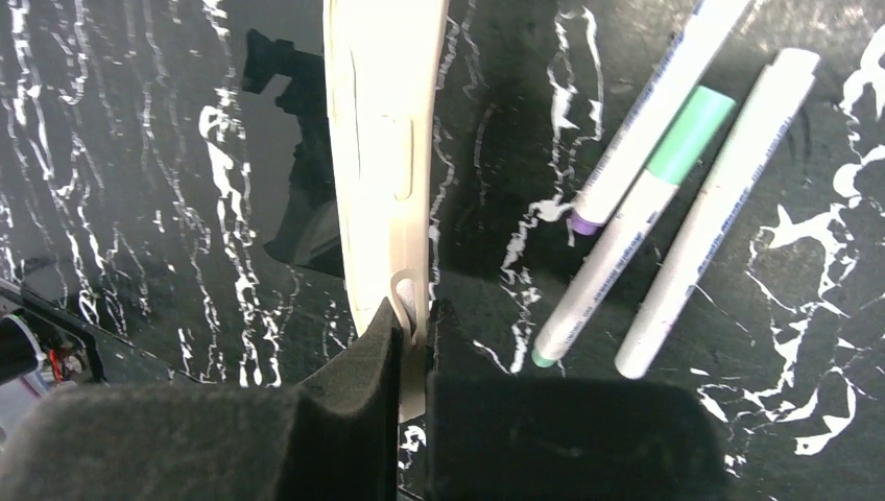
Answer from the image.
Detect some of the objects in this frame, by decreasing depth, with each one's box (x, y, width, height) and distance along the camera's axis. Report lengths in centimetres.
- white marker pen: [532, 87, 203, 279], 14.1 cm
- white marker pen: [571, 0, 180, 235], 13.4 cm
- white marker pen: [615, 48, 204, 331], 13.1 cm

